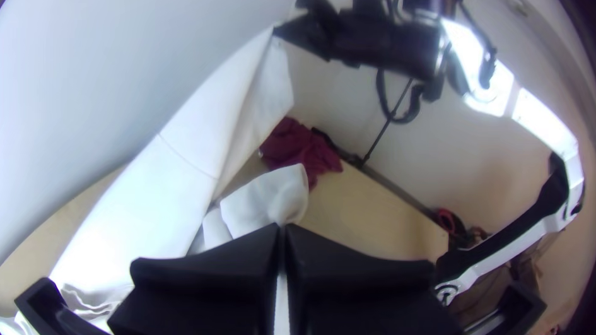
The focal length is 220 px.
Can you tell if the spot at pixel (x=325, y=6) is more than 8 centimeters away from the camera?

yes

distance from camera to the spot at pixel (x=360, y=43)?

19.9 centimeters

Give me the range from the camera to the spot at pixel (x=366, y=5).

18.2 centimeters

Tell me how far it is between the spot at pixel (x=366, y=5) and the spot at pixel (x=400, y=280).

25.3 centimeters

